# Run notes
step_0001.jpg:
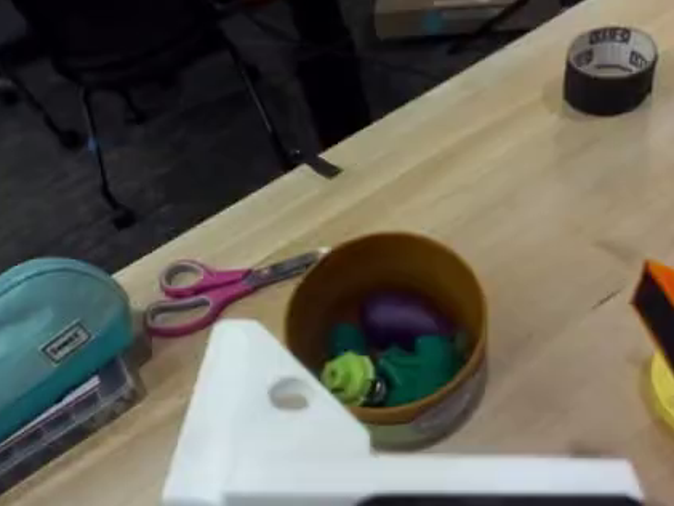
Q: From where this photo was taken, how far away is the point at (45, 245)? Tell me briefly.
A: It's about 2.21 m away.
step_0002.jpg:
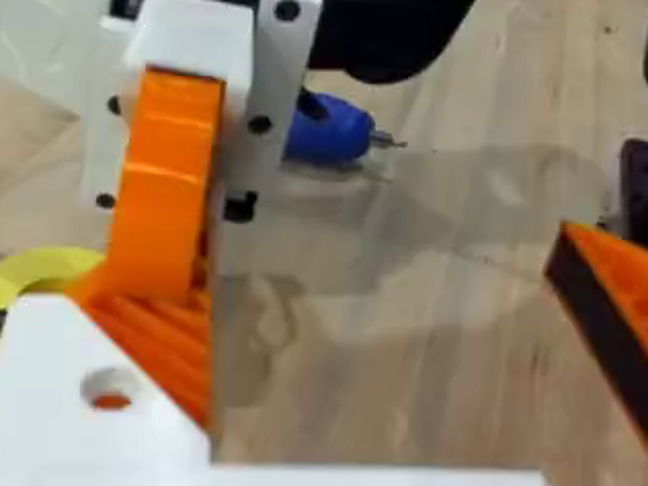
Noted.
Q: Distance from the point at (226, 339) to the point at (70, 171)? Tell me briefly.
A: Around 0.19 m, point to point.
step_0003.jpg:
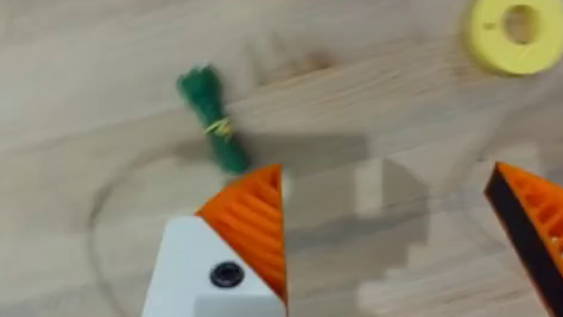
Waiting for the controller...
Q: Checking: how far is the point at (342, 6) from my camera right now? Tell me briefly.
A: The point at (342, 6) sits about 0.44 m away.
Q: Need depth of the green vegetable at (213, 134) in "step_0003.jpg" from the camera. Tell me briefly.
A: Roughly 0.39 m from the viewpoint.
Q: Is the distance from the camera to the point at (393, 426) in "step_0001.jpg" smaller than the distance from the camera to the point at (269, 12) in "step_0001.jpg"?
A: Yes.
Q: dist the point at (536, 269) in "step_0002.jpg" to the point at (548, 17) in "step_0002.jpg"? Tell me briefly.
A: About 0.43 m, straight-line.
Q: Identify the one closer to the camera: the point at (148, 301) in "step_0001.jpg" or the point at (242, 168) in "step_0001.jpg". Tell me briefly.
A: The point at (148, 301) in "step_0001.jpg", I think.
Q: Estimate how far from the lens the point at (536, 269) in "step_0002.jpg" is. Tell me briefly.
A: Somewhere near 0.47 m.
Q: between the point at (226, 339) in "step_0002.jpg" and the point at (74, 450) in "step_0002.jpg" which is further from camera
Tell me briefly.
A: The point at (226, 339) in "step_0002.jpg" is more distant.
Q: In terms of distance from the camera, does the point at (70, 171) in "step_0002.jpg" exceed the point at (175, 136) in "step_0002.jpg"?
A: Yes.
